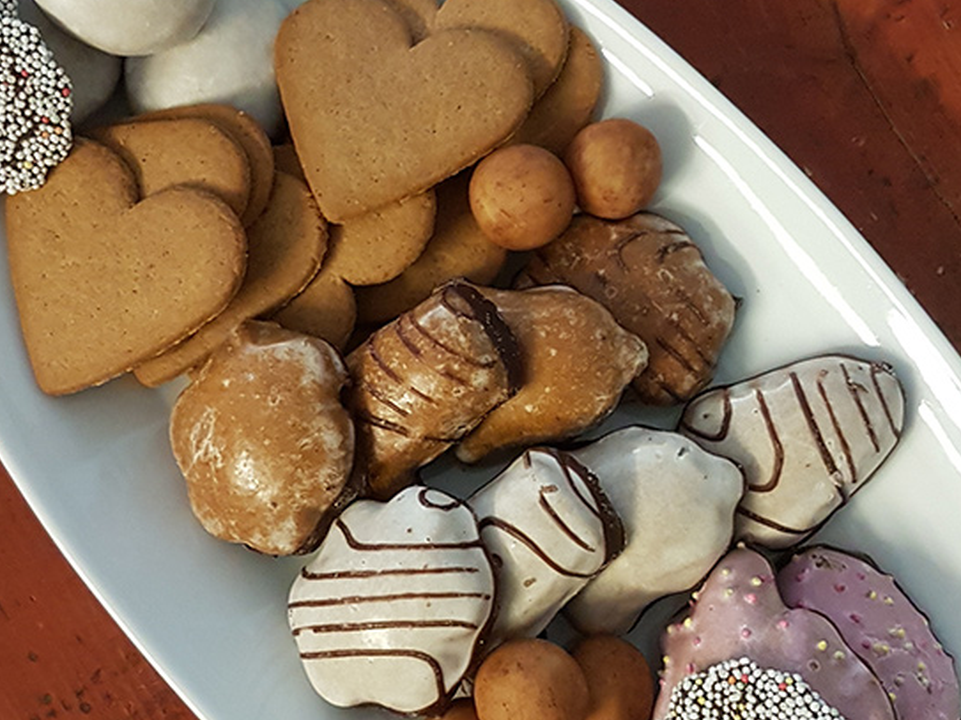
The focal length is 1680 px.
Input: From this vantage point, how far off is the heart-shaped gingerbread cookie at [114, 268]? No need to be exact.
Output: 14 in
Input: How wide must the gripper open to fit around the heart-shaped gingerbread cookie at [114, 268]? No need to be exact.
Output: 2 in
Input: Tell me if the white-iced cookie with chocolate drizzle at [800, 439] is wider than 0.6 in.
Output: Yes
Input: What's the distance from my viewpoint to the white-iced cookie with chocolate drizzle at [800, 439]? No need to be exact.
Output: 15 in
